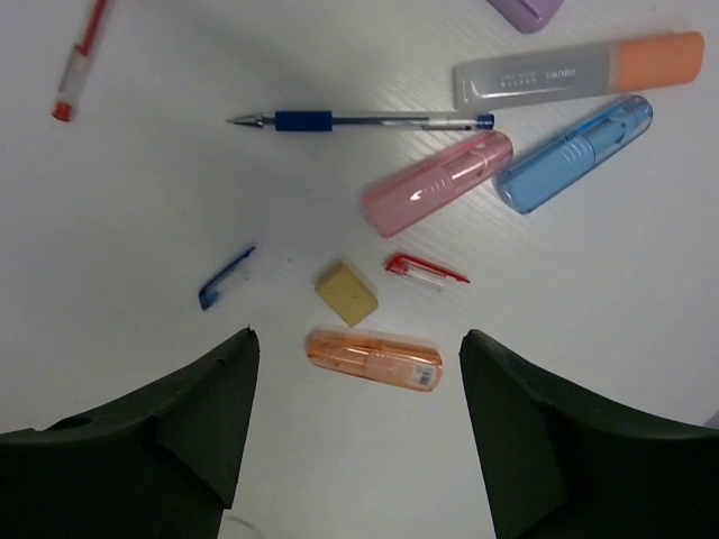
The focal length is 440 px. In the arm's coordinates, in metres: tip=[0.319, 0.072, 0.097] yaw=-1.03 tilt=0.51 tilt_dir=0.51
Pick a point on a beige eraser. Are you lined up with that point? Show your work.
Beige eraser: pixel (340, 286)
Spot straight below the gripper: (357, 244)
Gap right in the image ≈ -0.010 m
Gap up in the image ≈ -0.022 m
Image right, in the arm's axes = (cos(yaw), sin(yaw)) = (cos(-1.03), sin(-1.03)) = (0.515, -0.857)
Image up, in the arm's axes = (-sin(yaw), cos(yaw)) = (0.857, 0.515)
Move = gap right × image right + gap up × image up = -0.010 × (0.515, -0.857) + (-0.022) × (0.857, 0.515) = (-0.024, -0.003) m
Goal = tip + move = (0.319, 0.072) + (-0.024, -0.003) = (0.295, 0.069) m
Distance to move = √((-0.024)² + (-0.003)²) = 0.024 m
Lined up (within 0.02 m)? 0.024 ≥ 0.02, so no
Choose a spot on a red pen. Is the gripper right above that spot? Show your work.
Red pen: pixel (79, 62)
Spot straight below the gripper: (357, 244)
Gap right in the image ≈ -0.137 m
Gap up in the image ≈ 0.098 m
Image right, in the arm's axes = (cos(yaw), sin(yaw)) = (cos(-1.03), sin(-1.03)) = (0.515, -0.857)
Image up, in the arm's axes = (-sin(yaw), cos(yaw)) = (0.857, 0.515)
Move = gap right × image right + gap up × image up = -0.137 × (0.515, -0.857) + 0.098 × (0.857, 0.515) = (0.013, 0.168) m
Goal = tip + move = (0.319, 0.072) + (0.013, 0.168) = (0.332, 0.240) m
Distance to move = √(0.013² + 0.168²) = 0.169 m
Lined up (within 0.02 m)? 0.169 ≥ 0.02, so no
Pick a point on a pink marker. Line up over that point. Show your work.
Pink marker: pixel (416, 193)
Spot straight below the gripper: (357, 244)
Gap right in the image ≈ 0.032 m
Gap up in the image ≈ 0.031 m
Image right, in the arm's axes = (cos(yaw), sin(yaw)) = (cos(-1.03), sin(-1.03)) = (0.515, -0.857)
Image up, in the arm's axes = (-sin(yaw), cos(yaw)) = (0.857, 0.515)
Move = gap right × image right + gap up × image up = 0.032 × (0.515, -0.857) + 0.031 × (0.857, 0.515) = (0.043, -0.011) m
Goal = tip + move = (0.319, 0.072) + (0.043, -0.011) = (0.362, 0.061) m
Distance to move = √(0.043² + (-0.011)²) = 0.044 m
Already lined up (within 0.02 m)? 0.044 ≥ 0.02, so no
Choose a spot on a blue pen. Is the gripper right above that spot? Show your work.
Blue pen: pixel (551, 168)
Spot straight below the gripper: (357, 244)
Gap right in the image ≈ 0.103 m
Gap up in the image ≈ 0.045 m
Image right, in the arm's axes = (cos(yaw), sin(yaw)) = (cos(-1.03), sin(-1.03)) = (0.515, -0.857)
Image up, in the arm's axes = (-sin(yaw), cos(yaw)) = (0.857, 0.515)
Move = gap right × image right + gap up × image up = 0.103 × (0.515, -0.857) + 0.045 × (0.857, 0.515) = (0.092, -0.065) m
Goal = tip + move = (0.319, 0.072) + (0.092, -0.065) = (0.411, 0.007) m
Distance to move = √(0.092² + (-0.065)²) = 0.113 m
Lined up (within 0.02 m)? 0.113 ≥ 0.02, so no
